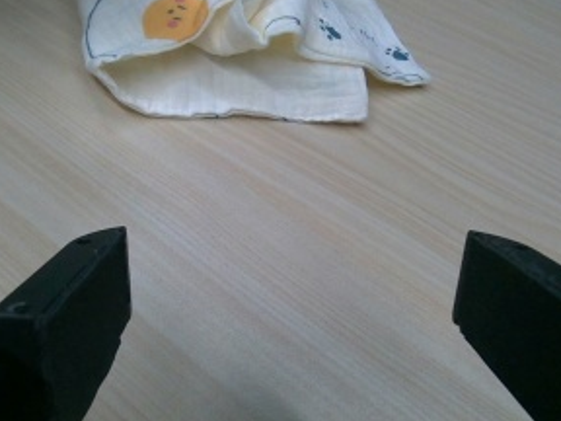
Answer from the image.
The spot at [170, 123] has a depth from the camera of 204 mm.
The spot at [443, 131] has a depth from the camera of 250 mm.
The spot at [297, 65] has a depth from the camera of 238 mm.
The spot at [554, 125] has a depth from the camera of 278 mm.
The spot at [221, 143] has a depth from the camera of 204 mm.
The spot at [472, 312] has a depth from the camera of 88 mm.
